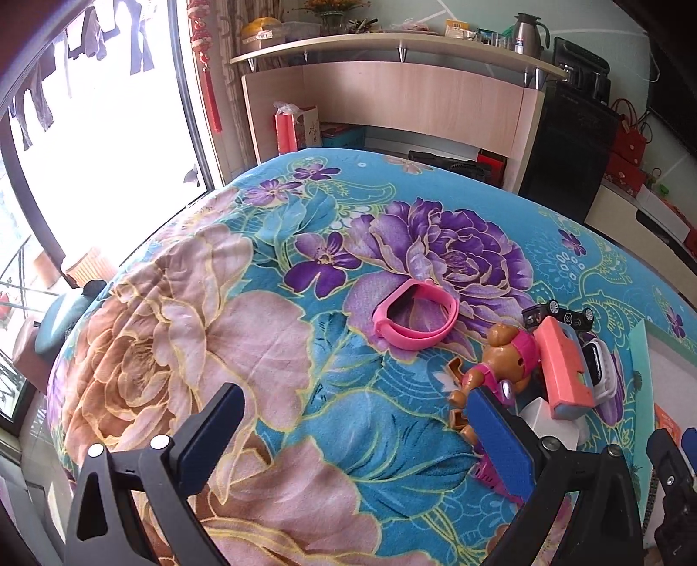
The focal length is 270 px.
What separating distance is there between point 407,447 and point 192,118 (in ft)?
5.184

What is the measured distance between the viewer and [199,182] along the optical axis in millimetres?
1294

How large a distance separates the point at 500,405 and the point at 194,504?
0.595ft

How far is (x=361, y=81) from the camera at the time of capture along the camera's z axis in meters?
1.030

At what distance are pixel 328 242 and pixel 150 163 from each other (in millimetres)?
1675

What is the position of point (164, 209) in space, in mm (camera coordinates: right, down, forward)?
(-1198, -621, 1298)

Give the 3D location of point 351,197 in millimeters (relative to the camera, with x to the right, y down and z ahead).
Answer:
(-3, -131, 301)

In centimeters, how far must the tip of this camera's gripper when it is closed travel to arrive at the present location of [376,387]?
3.9

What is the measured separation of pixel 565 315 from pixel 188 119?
1.615m

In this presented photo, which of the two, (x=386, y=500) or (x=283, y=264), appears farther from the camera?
(x=283, y=264)

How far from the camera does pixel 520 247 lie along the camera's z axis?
0.810 feet

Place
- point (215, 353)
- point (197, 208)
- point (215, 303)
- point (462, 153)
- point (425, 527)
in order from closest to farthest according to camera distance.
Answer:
point (425, 527) < point (215, 353) < point (215, 303) < point (197, 208) < point (462, 153)

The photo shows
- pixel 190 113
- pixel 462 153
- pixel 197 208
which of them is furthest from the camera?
pixel 462 153

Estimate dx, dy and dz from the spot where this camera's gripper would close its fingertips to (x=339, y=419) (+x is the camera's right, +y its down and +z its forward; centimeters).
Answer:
(-0.8, 3.2, 2.0)

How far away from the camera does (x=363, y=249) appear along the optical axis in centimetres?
23.9

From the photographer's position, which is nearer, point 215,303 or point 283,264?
point 215,303

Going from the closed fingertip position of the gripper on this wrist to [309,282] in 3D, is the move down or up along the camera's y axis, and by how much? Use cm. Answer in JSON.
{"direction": "up", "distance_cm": 5.5}

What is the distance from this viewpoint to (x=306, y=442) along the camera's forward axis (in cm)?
14.1

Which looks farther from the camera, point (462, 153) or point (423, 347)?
point (462, 153)

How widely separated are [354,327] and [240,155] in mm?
1438

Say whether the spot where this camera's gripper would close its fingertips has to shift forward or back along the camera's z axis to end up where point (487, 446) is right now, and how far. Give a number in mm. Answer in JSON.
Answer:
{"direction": "back", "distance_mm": 46}

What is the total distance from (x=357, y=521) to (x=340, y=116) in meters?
1.662

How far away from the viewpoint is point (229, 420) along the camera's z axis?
0.092m

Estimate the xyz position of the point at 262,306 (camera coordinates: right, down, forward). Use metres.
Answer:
(-0.072, -0.001, 0.201)

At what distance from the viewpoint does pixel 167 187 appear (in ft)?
4.237

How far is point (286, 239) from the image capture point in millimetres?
236

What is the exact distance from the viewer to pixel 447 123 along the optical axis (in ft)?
3.414
